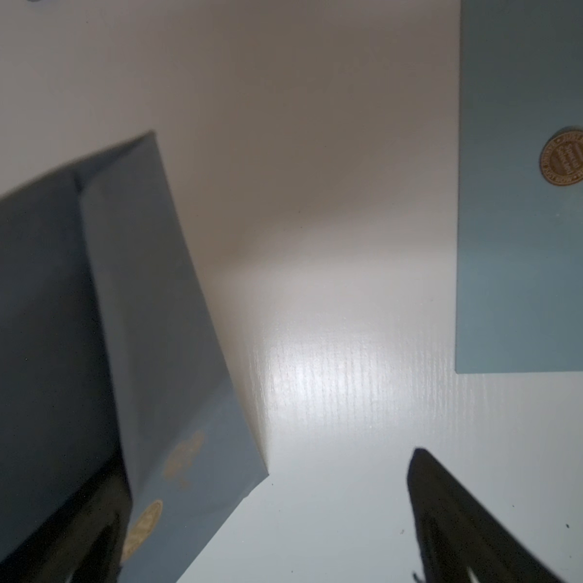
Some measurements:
What move in the plane perpendicular to the gripper's axis makes the tool tip face the gold seal at (569, 154) head-on?
Answer:
Move 161 mm to the right and 68 mm up.
Is the gold seal at (569, 154) beyond where the jaws end up after a 80 mm advance along their pointing direction?
Answer:
Yes.
